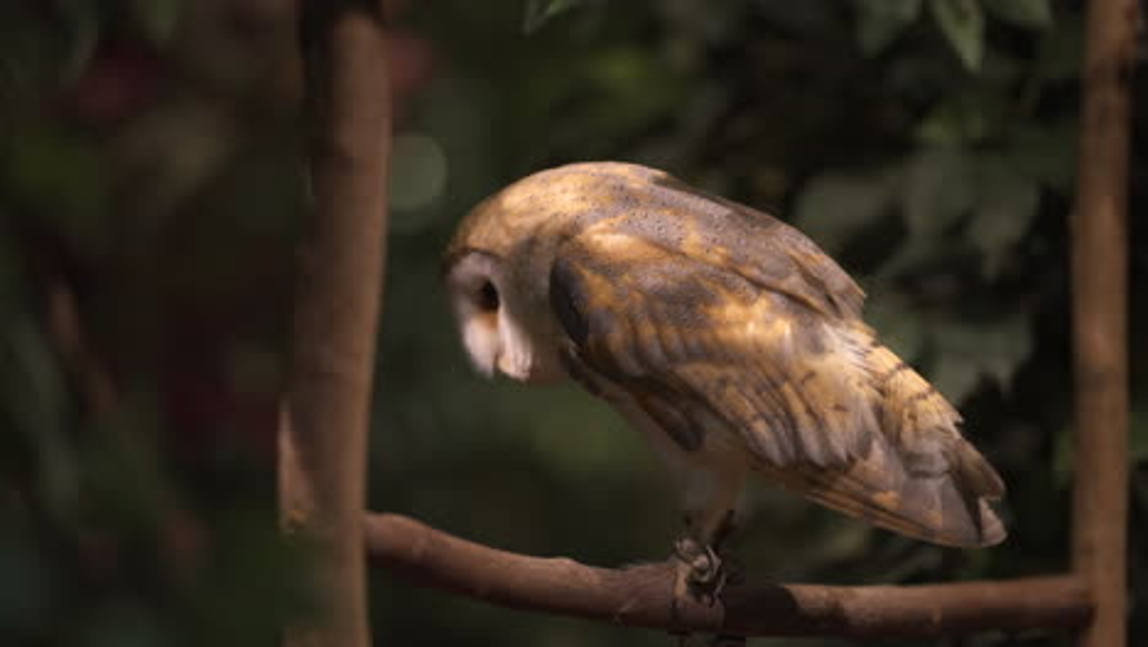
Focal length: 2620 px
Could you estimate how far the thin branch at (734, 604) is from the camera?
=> 1.34 metres
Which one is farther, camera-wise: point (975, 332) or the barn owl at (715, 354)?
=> Point (975, 332)
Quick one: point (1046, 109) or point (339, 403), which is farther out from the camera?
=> Point (1046, 109)
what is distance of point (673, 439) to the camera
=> 1.32 metres
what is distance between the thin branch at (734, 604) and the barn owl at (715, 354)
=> 0.13 metres
